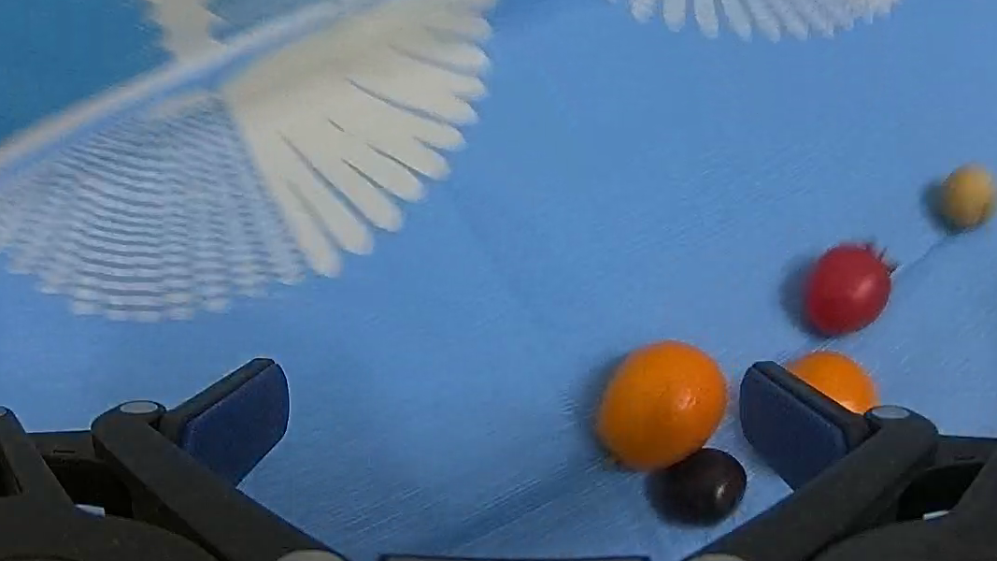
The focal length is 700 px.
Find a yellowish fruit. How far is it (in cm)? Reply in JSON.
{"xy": [970, 193], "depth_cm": 23.9}
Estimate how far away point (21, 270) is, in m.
0.23
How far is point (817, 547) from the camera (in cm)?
6.2
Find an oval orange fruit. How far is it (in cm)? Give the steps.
Pixel: (664, 399)
Endpoints: (620, 463), (701, 350)
Apparent size = √((701 − 620)² + (463 − 350)²) = 139 px
Real size ≈ 4.2 cm
Distance from the camera = focal length × real size / apparent size = 700 × 4.2 / 139 = 21.2 cm
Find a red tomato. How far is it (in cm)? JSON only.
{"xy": [851, 277], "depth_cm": 21.7}
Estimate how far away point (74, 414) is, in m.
0.21
